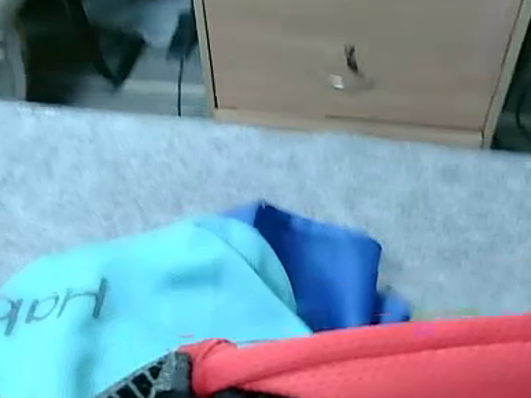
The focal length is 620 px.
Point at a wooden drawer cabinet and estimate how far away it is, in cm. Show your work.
Pixel: (362, 25)
Edges: (209, 43), (511, 43)
Size in pixels = 511 - 209 = 302 px
Real size ≈ 44.8 cm
Depth = focal length * real size / size in pixels = 620 * 44.8 / 302 = 92.0 cm
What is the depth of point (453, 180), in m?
0.364
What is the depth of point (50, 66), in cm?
142.6
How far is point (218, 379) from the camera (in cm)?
11.8
